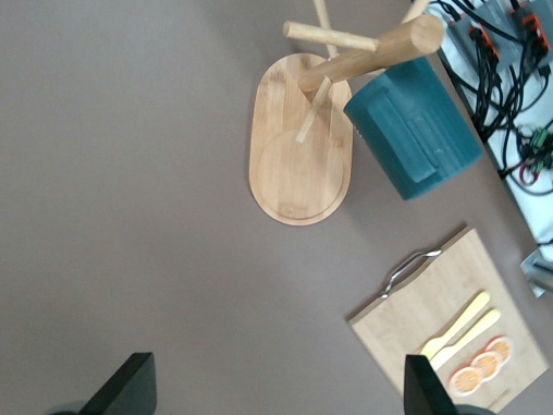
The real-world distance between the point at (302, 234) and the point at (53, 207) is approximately 30.6 centimetres.
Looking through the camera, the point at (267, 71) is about 52.4 centimetres away.
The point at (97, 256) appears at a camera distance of 52.8 centimetres.
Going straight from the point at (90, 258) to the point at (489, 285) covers 57.9 centimetres.
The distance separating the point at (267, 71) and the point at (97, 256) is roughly 30.7 centimetres.
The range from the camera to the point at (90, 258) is 52.7 centimetres.
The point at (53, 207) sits 50.8 centimetres from the camera.
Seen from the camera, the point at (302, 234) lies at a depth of 58.1 centimetres.
